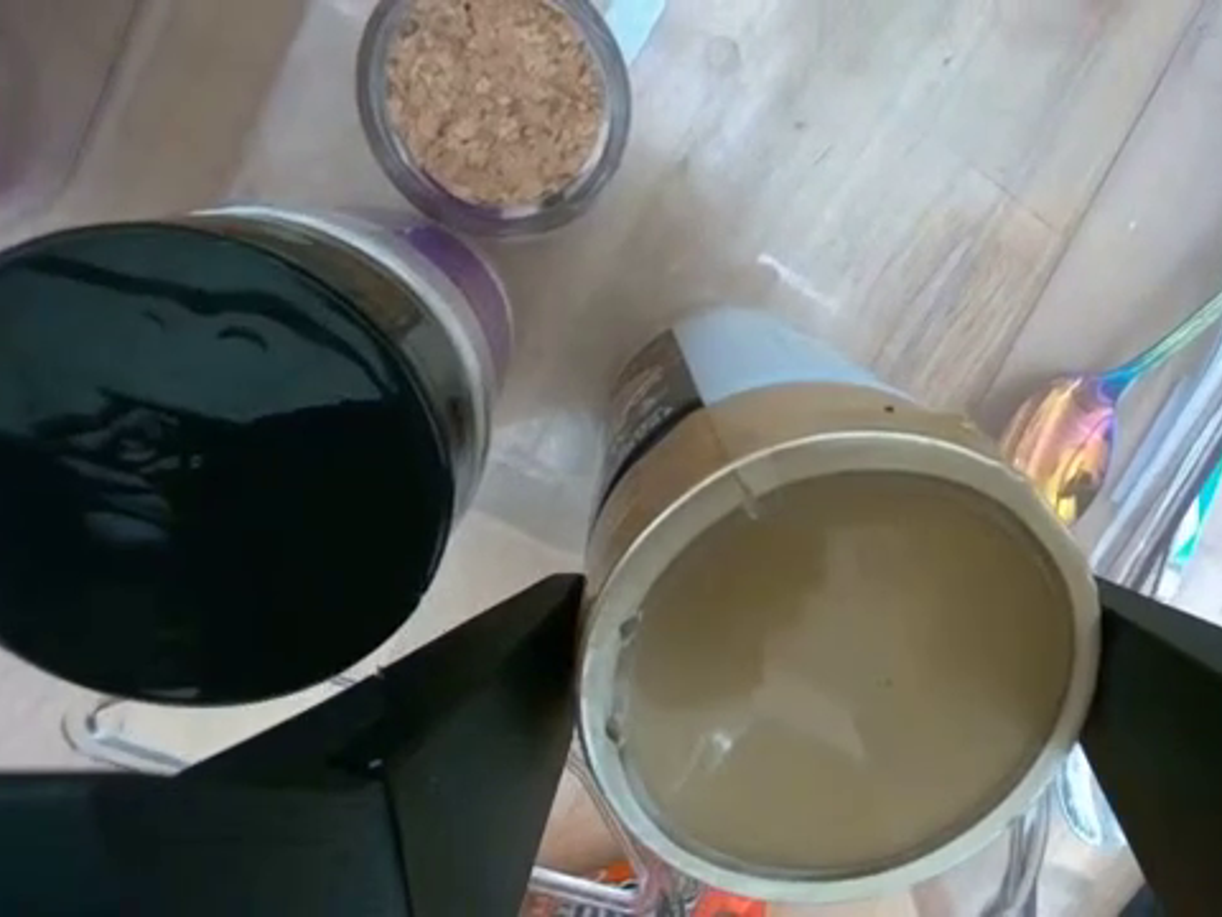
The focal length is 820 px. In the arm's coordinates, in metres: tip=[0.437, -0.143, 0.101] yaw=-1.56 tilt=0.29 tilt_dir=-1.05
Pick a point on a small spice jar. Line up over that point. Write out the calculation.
Small spice jar: pixel (490, 75)
Going straight down, the gripper lands at: (813, 603)
Error right in the picture ≈ -0.038 m
Error up in the picture ≈ 0.068 m
Picture right, in the arm's axes = (cos(yaw), sin(yaw)) = (cos(-1.56), sin(-1.56)) = (0.011, -1.000)
Picture up, in the arm's axes = (-sin(yaw), cos(yaw)) = (1.000, 0.011)
Move = error right * picture right + error up * picture up = -0.038 * (0.011, -1.000) + 0.068 * (1.000, 0.011) = (0.068, 0.039) m
Target = tip + move = (0.437, -0.143) + (0.068, 0.039) = (0.505, -0.104) m
Length of the move = sqrt(0.068^2 + 0.039^2) = 0.078 m
Lined up to begin with (within 0.02 m)? 0.078 >= 0.02, so no
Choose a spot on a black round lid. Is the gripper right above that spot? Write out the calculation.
Black round lid: pixel (184, 482)
Going straight down, the gripper lands at: (813, 603)
Error right in the picture ≈ -0.065 m
Error up in the picture ≈ 0.025 m
Picture right, in the arm's axes = (cos(yaw), sin(yaw)) = (cos(-1.56), sin(-1.56)) = (0.011, -1.000)
Picture up, in the arm's axes = (-sin(yaw), cos(yaw)) = (1.000, 0.011)
Move = error right * picture right + error up * picture up = -0.065 * (0.011, -1.000) + 0.025 * (1.000, 0.011) = (0.024, 0.065) m
Target = tip + move = (0.437, -0.143) + (0.024, 0.065) = (0.461, -0.078) m
Length of the move = sqrt(0.024^2 + 0.065^2) = 0.069 m
Lined up (within 0.02 m)? 0.069 >= 0.02, so no
